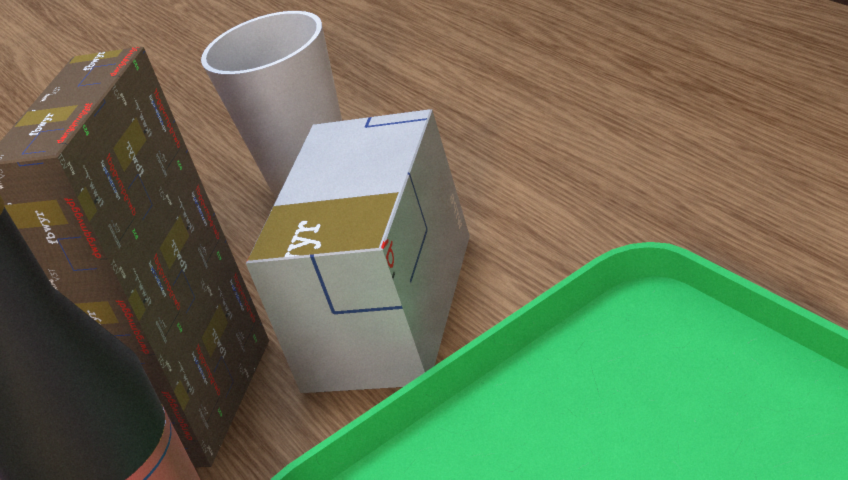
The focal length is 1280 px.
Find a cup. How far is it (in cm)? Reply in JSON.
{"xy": [274, 89], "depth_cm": 72.3}
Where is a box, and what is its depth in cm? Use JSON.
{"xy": [362, 253], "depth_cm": 57.1}
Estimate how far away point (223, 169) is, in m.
0.843
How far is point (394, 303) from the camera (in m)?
0.586
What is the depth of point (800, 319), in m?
0.557
